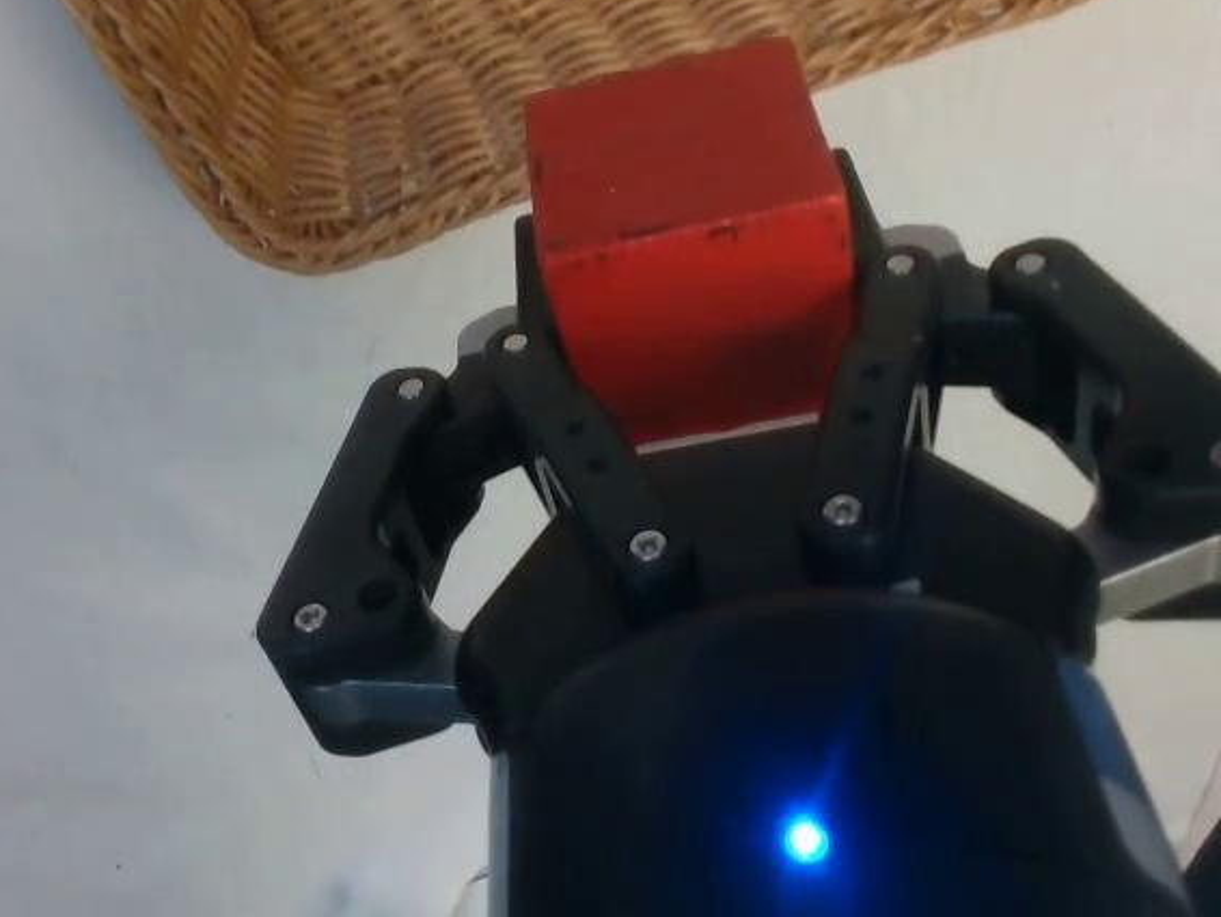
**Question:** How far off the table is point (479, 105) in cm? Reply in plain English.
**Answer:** Its height is 3.6 centimeters.

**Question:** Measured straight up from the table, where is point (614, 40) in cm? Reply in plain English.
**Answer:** Its height is 3.1 centimeters.

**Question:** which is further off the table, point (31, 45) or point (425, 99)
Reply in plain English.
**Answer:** Point (425, 99) is higher.

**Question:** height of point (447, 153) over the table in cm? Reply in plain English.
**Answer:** Its height is 5.0 centimeters.

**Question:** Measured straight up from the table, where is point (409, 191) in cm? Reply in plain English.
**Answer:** It's 5.9 centimeters up.

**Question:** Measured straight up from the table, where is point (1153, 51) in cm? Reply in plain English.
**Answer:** Its height is 0.0 centimeters.

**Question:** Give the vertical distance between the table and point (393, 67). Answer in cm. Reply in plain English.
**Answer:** Its height is 1.6 centimeters.

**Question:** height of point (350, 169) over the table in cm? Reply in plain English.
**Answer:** It's 4.2 centimeters up.

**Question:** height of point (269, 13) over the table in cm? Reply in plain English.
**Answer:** It's 1.6 centimeters up.

